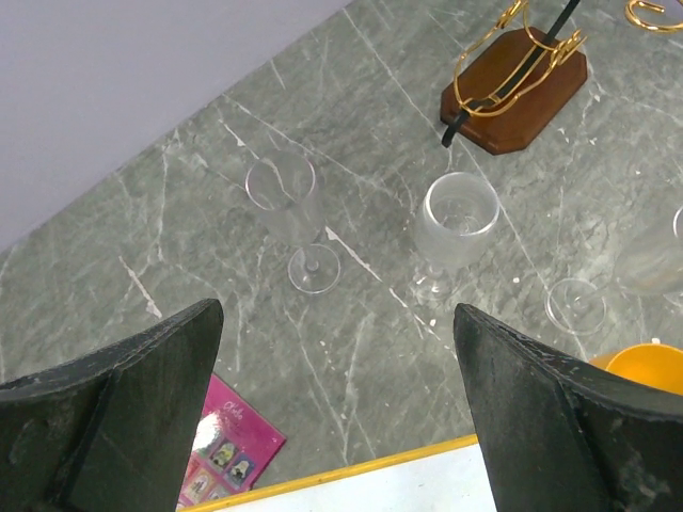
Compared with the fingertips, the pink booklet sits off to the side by eleven centimetres to the left.
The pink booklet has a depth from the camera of forty-four centimetres.
